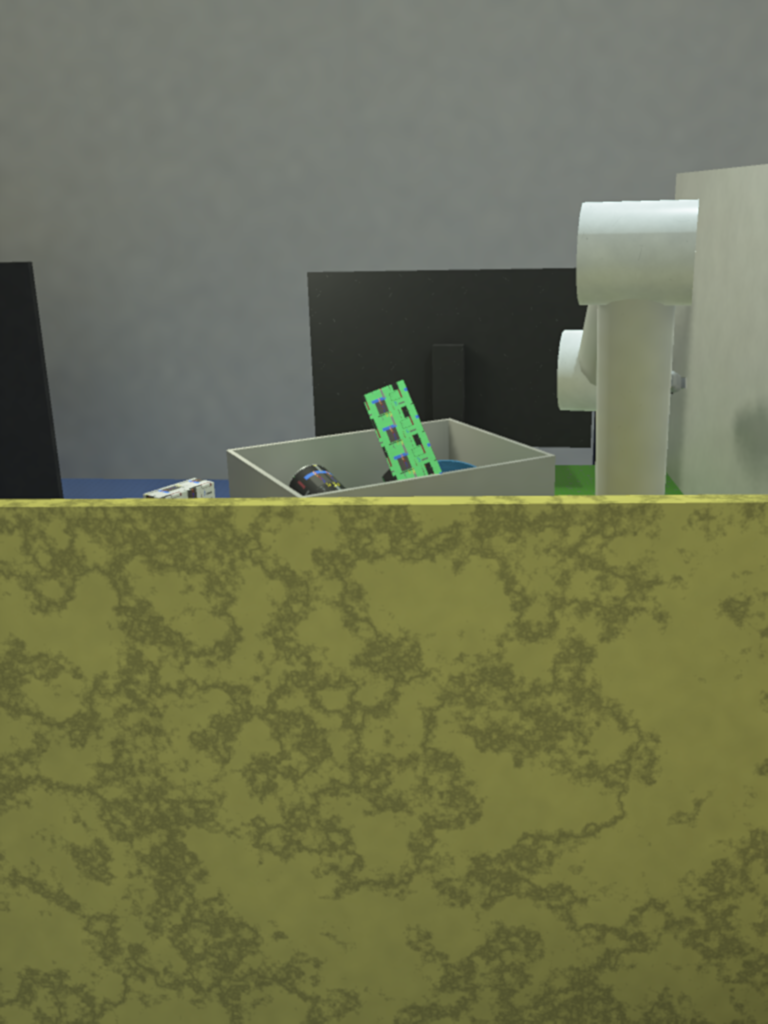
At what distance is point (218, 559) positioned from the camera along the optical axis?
0.757m

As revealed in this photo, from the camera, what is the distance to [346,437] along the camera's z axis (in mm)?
1585

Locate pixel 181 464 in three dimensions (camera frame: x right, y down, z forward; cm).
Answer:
(-96.0, -22.5, 462.3)

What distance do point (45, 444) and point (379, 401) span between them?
2.912 metres

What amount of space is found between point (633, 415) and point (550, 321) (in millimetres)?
721

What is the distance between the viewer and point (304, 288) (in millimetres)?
4298

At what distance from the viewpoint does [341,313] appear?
69.78 inches

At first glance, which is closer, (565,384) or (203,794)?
(203,794)

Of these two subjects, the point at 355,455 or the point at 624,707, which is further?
the point at 355,455

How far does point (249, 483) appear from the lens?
1.426 m

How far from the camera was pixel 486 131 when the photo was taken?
4011 mm

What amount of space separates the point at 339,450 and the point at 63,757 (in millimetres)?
846

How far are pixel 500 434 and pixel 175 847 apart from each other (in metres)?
1.113

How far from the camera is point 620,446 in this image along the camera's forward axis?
1056mm

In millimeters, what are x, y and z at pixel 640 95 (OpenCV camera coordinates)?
(1026, -1665, 3900)

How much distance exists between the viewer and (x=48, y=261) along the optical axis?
4401mm

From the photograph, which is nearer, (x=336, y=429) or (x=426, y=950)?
(x=426, y=950)
